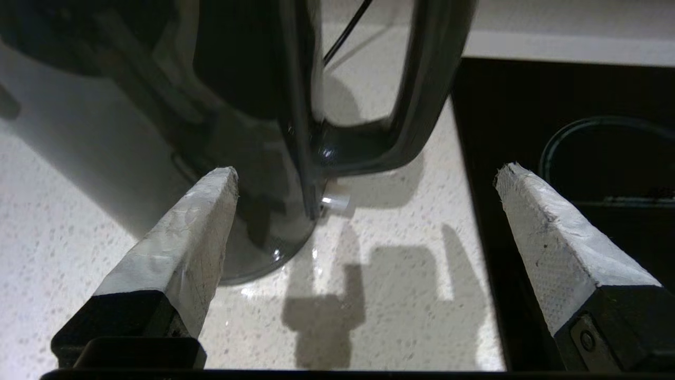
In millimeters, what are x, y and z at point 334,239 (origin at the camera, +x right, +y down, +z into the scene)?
(-3, 34, 257)

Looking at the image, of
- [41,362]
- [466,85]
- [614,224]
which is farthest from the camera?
[466,85]

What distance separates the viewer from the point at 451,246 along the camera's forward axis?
25.9 centimetres

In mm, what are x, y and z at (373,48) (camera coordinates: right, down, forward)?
(37, -157, 366)

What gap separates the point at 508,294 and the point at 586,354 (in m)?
0.184

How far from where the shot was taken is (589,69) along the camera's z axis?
14.43 inches

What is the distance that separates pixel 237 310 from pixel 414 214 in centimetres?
14.8

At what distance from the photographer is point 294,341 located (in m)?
0.221

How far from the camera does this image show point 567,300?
0.079 meters

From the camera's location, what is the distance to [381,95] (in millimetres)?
333

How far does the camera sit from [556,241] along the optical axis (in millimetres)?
84

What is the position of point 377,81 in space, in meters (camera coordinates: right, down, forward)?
(0.039, -0.113, 0.342)

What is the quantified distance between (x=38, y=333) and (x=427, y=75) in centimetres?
26.9

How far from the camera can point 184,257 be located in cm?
8.0

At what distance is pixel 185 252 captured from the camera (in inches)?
3.22

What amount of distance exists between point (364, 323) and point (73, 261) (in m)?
0.205

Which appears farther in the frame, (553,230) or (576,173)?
(576,173)

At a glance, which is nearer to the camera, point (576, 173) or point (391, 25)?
point (576, 173)

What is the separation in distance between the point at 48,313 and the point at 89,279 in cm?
2.8

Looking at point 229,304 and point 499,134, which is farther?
point 499,134

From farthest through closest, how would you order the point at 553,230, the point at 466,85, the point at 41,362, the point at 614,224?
the point at 466,85
the point at 614,224
the point at 41,362
the point at 553,230

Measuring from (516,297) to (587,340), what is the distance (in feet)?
0.615

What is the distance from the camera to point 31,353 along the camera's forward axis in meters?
0.206
